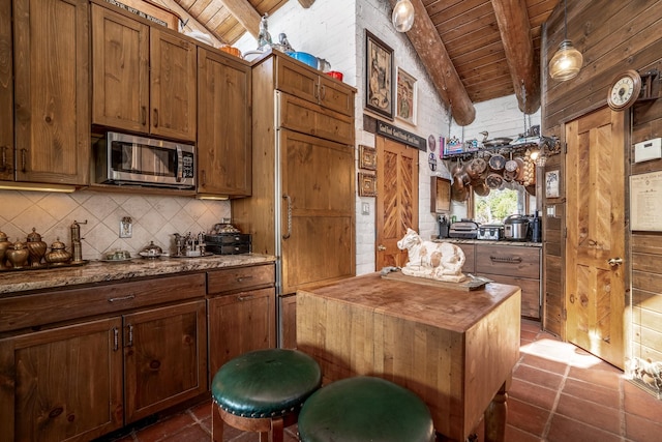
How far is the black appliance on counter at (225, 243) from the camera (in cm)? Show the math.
Opposite edges: (205, 244), (251, 243)
Real span ≈ 38.7 cm
Span in the image = √((251 − 205)² + (244 − 243)²) = 46 px
Focal length ≈ 310 px
Distance = focal length × real span / span in the image = 310 × 38.7 / 46 = 260.8 cm
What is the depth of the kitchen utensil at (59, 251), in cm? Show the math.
Opposite edges: (58, 238), (57, 265)
Real span ≈ 16.5 cm
Span in the image = √((58 − 57)² + (265 − 238)²) = 27 px
Distance = focal length × real span / span in the image = 310 × 16.5 / 27 = 189.4 cm
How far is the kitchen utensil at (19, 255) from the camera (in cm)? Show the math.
Opposite edges: (17, 241), (17, 269)
Real span ≈ 15.7 cm
Span in the image = 269 − 241 = 28 px
Distance = focal length × real span / span in the image = 310 × 15.7 / 28 = 173.8 cm
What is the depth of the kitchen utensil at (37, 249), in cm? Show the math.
Opposite edges: (33, 227), (39, 266)
Real span ≈ 23.1 cm
Span in the image = √((39 − 33)² + (266 − 227)²) = 39 px
Distance = focal length × real span / span in the image = 310 × 23.1 / 39 = 183.6 cm
